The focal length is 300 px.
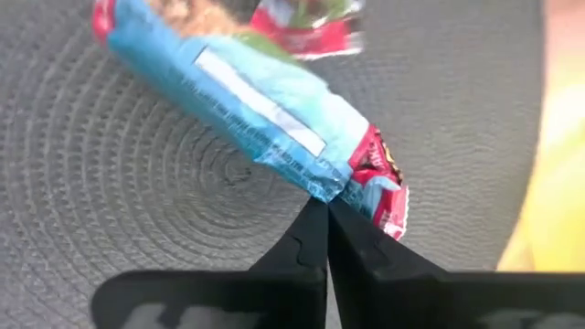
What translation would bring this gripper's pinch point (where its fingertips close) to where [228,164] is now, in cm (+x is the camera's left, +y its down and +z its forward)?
(3.6, -1.9, 1.4)

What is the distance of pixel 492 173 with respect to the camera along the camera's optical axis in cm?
17.8

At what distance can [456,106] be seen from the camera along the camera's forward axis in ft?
0.51

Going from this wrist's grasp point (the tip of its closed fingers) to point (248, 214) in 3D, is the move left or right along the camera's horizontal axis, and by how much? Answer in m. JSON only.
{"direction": "left", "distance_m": 0.030}

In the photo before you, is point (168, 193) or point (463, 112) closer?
point (168, 193)

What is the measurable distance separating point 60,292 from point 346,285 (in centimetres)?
11.2

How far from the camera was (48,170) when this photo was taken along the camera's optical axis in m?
0.10

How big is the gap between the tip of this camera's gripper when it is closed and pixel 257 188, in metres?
0.03

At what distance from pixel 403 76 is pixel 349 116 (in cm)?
6.3

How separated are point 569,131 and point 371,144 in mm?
184

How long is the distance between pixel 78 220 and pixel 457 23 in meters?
0.19

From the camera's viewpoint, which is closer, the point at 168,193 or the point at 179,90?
the point at 179,90

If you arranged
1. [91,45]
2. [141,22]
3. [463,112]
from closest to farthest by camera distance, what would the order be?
[141,22] < [91,45] < [463,112]

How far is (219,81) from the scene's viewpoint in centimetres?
8.2

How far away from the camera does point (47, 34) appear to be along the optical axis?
0.306ft

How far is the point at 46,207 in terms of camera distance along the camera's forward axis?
10.5 centimetres

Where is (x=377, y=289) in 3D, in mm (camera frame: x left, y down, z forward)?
(-15, 22, 52)

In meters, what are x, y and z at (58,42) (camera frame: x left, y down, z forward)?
(0.075, -0.040, 0.095)

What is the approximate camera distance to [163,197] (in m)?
0.12

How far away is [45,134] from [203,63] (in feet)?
0.21

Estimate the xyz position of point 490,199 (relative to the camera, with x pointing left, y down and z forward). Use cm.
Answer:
(-12.4, 2.2, 18.3)

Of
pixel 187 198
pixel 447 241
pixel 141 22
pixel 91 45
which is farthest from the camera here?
pixel 447 241

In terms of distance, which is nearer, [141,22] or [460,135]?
[141,22]

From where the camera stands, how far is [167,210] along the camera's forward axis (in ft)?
0.39

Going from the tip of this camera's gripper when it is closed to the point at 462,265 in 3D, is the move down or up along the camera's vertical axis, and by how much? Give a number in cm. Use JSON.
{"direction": "down", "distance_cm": 4.7}

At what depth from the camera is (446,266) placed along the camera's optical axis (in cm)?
18.5
